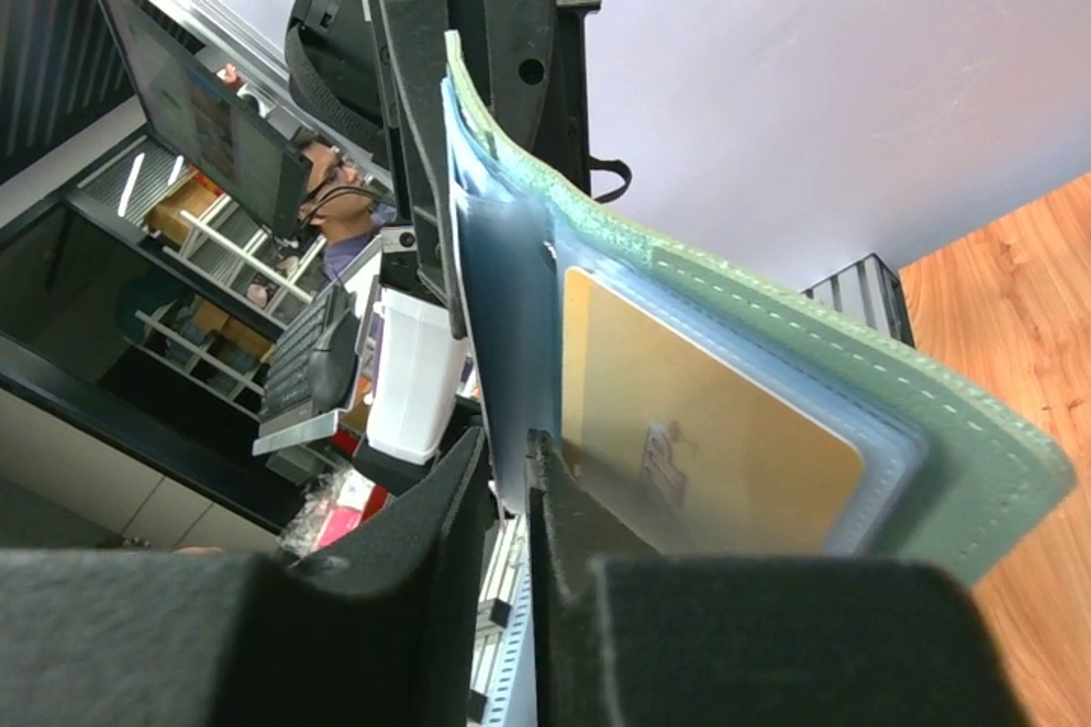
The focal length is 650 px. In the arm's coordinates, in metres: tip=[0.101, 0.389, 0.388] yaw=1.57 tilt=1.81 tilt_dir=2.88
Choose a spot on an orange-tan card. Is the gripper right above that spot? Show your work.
Orange-tan card: at (702, 432)
Where the gripper would land: below the picture
Gap right in the picture: about 0.044 m
Gap up in the picture: about -0.035 m (measured in the arm's xy plane; from this camera angle, the point appears above the landing spot)
Picture right, in the arm's axes = (cos(yaw), sin(yaw)) = (cos(1.57), sin(1.57)) = (0.001, 1.000)
Picture up, in the arm's axes = (-sin(yaw), cos(yaw)) = (-1.000, 0.001)
Move = gap right * picture right + gap up * picture up = 0.044 * (0.001, 1.000) + (-0.035) * (-1.000, 0.001) = (0.035, 0.044) m
Goal = tip + move = (0.101, 0.389) + (0.035, 0.044) = (0.136, 0.433) m
Distance to move = sqrt(0.035^2 + 0.044^2) = 0.056 m
Lined up (within 0.02 m)? 0.056 >= 0.02, so no
